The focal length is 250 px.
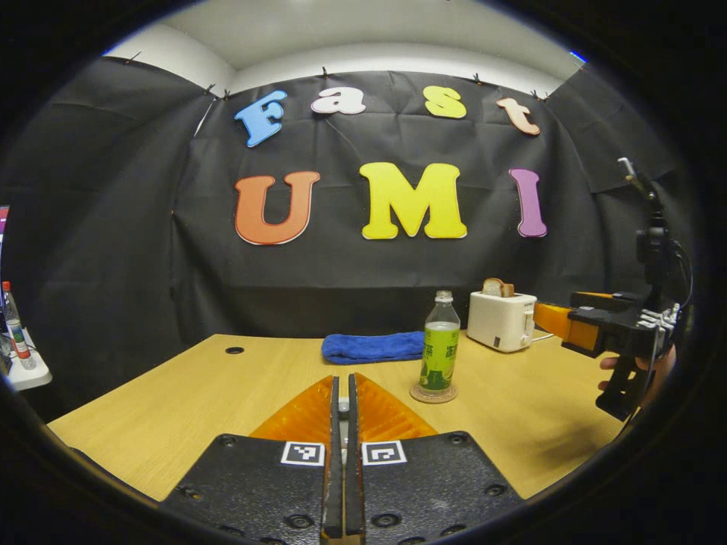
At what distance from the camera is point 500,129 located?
0.689 meters

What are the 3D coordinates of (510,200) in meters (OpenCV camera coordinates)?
(0.510, -0.281, 0.690)

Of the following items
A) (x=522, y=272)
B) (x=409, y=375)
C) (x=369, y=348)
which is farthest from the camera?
(x=522, y=272)

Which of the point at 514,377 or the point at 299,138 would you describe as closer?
the point at 514,377

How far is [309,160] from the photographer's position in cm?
74.9

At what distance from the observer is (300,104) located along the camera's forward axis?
0.752 meters

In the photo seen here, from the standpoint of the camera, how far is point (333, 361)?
1.707 feet

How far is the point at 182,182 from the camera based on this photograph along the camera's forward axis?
70.8 centimetres

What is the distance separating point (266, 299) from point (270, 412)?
18.79 inches

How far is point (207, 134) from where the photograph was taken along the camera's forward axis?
0.731 meters

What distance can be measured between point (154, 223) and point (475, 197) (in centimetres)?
114.1

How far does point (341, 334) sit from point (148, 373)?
564 mm

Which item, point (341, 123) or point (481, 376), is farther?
point (341, 123)

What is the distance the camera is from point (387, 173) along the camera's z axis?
73.0 cm

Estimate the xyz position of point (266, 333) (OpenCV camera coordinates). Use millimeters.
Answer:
(-314, 228, 725)

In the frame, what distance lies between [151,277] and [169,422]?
26.79 inches

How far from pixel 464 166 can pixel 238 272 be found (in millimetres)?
873

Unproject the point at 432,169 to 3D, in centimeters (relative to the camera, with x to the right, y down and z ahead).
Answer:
(23.5, -38.6, 72.0)

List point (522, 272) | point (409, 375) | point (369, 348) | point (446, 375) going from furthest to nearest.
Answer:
point (522, 272) > point (369, 348) > point (409, 375) > point (446, 375)

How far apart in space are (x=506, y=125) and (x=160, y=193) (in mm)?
1411

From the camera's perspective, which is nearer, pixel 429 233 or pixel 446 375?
pixel 446 375

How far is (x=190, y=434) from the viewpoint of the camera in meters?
0.191

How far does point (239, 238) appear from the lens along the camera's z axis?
0.732 meters
